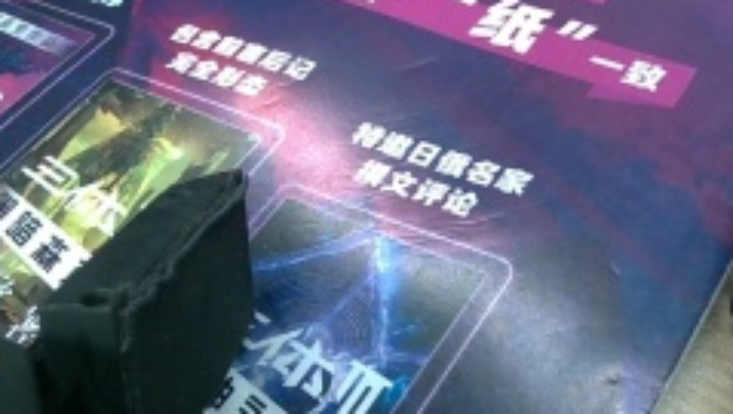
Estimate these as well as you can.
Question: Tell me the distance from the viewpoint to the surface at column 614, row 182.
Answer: Estimated at 4.0 in.

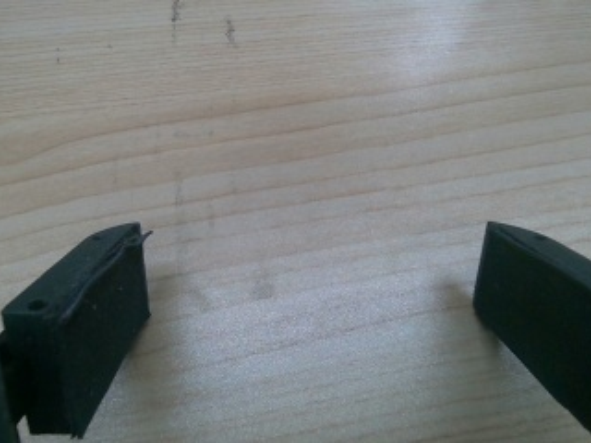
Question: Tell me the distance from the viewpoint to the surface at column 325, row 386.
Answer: Estimated at 3.9 in.

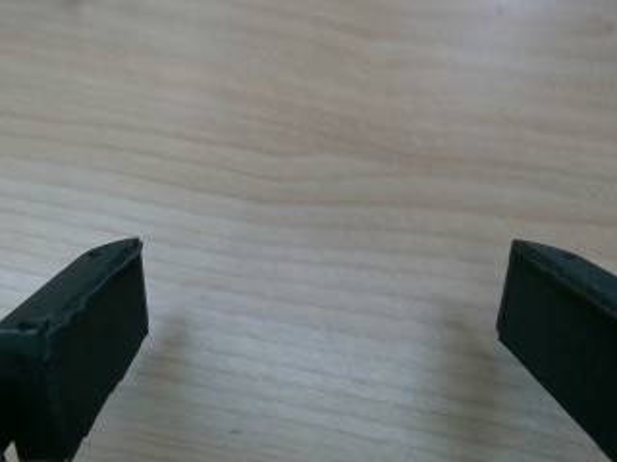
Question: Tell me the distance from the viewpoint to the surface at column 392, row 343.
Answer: Estimated at 4.3 in.

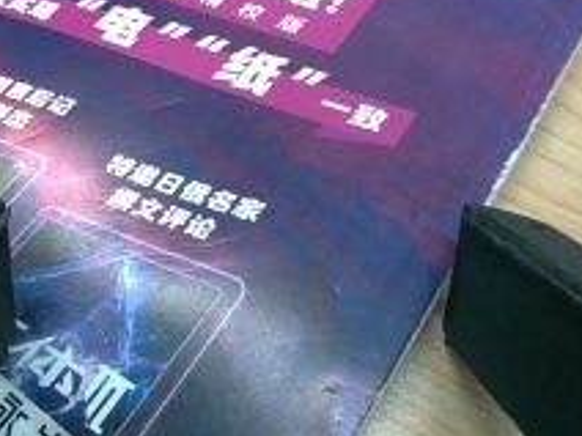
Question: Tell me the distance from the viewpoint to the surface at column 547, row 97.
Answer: Estimated at 4.9 in.

